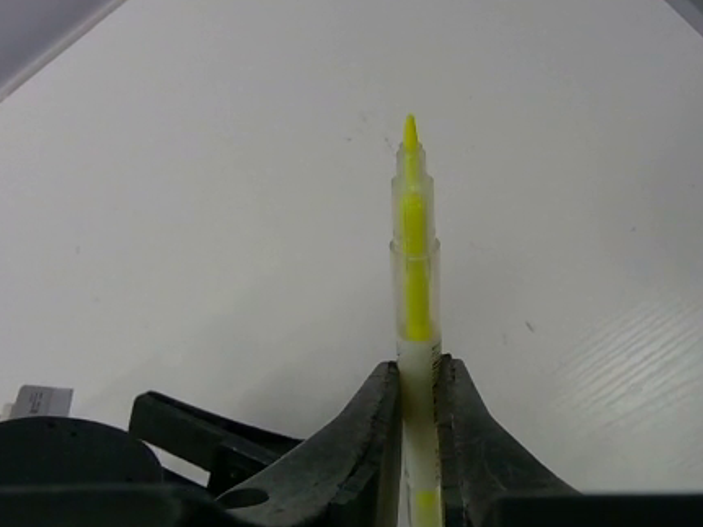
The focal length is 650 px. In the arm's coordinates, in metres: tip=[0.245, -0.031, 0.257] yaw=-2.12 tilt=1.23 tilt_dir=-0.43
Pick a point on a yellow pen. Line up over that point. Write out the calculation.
Yellow pen: at (415, 247)
Spot straight below the gripper: (422, 376)
Error right in the picture ≈ 0.008 m
Error up in the picture ≈ 0.020 m
Picture right, in the arm's axes = (cos(yaw), sin(yaw)) = (cos(-2.12), sin(-2.12)) = (-0.522, -0.853)
Picture up, in the arm's axes = (-sin(yaw), cos(yaw)) = (0.853, -0.522)
Move = error right × picture right + error up × picture up = 0.008 × (-0.522, -0.853) + 0.020 × (0.853, -0.522) = (0.013, -0.017) m
Target = tip + move = (0.245, -0.031) + (0.013, -0.017) = (0.258, -0.048) m
Distance to move = √(0.013² + (-0.017)²) = 0.021 m
Already lined up (within 0.02 m)? 0.021 ≥ 0.02, so no
